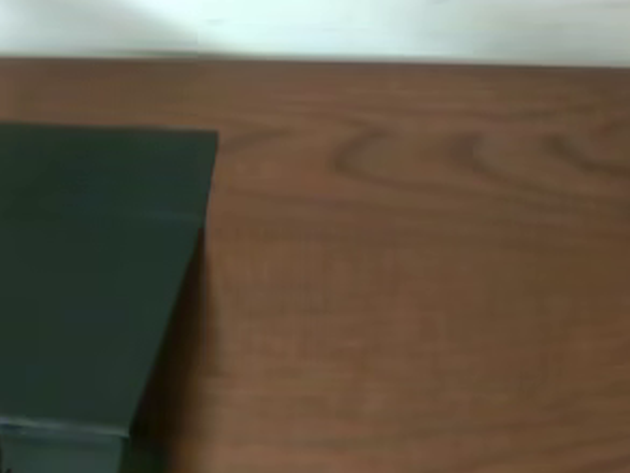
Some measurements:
What's the range from the camera to point [231, 16] (cm)? Tell me briefly. -> About 56.6cm from the camera.
What's the z-distance of point [355, 327] from the camera (cm)? Answer in a sentence. -> I'd estimate 49.7cm.
What's the camera depth reading for point [224, 104] (cm)? Answer in a sentence. -> I'd estimate 57.4cm.
How far does point [319, 155] lie from the point of view of this shot (cm)? Answer in a sentence. -> Its depth is about 55.0cm.
Point [5, 446] — depth (cm)? Answer in a sentence. -> It's about 48.4cm away.
Please report the distance between the lens and point [491, 87]. Measure in cm. Tell me briefly. -> Looks like 56.3cm.
How far from the camera would you say point [151, 345] is (cm)? Tell me briefly. -> 44.5cm.
